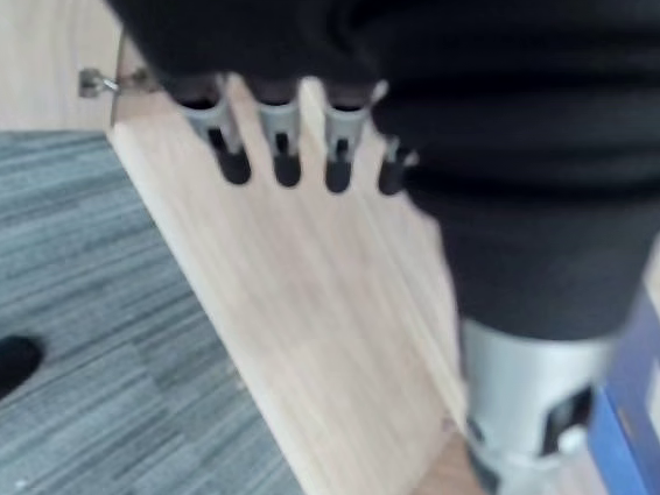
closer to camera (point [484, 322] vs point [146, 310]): point [484, 322]
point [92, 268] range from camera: 54 cm
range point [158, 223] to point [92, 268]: 12 cm
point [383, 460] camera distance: 66 cm
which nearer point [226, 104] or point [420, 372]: point [226, 104]
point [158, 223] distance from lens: 60 cm
